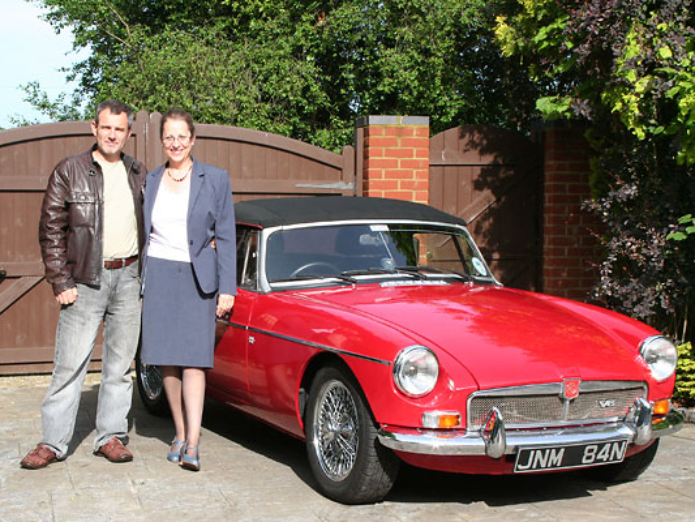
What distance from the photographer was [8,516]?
490cm

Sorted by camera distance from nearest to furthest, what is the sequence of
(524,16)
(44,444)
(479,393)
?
(479,393), (44,444), (524,16)

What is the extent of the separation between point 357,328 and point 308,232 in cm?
135

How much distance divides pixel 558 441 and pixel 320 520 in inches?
46.6

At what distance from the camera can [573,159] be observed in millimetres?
9730

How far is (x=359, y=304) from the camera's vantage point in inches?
217

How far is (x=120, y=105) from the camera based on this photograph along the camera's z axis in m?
5.94

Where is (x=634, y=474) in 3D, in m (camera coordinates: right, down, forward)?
(1.58, 1.17, 5.59)

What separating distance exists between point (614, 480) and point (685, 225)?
2.78m

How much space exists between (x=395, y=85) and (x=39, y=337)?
8.75m

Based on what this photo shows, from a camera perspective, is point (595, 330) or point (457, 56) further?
point (457, 56)

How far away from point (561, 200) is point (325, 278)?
4286mm

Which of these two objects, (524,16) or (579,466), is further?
(524,16)

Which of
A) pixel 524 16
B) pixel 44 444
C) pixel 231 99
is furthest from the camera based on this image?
pixel 231 99

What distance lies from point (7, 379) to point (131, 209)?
3634 millimetres

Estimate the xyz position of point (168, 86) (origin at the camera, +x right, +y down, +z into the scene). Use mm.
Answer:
(-2631, -2564, 15087)

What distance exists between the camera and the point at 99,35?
2108 cm

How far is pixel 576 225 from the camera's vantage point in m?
9.78

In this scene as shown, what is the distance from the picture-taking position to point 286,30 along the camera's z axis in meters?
17.0

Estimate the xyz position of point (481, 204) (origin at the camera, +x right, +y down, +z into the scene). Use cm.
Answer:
(130, -55, 985)

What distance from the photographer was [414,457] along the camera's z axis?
4823 millimetres

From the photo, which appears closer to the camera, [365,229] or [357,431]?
[357,431]

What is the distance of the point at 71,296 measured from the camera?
5.76 m
